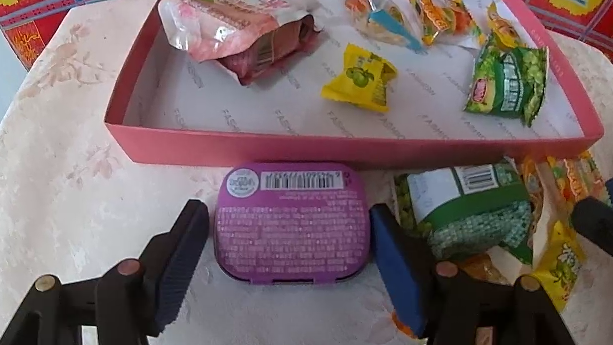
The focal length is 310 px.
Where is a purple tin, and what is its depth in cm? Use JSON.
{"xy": [293, 226], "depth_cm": 10.5}
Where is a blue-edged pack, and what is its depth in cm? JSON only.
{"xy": [375, 17], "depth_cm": 16.4}
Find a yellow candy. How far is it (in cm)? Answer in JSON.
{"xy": [360, 79], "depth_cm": 14.6}
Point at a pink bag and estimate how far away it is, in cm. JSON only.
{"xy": [238, 27], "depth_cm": 12.8}
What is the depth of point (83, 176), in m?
0.13
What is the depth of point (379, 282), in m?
0.11
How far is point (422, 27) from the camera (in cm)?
18.3
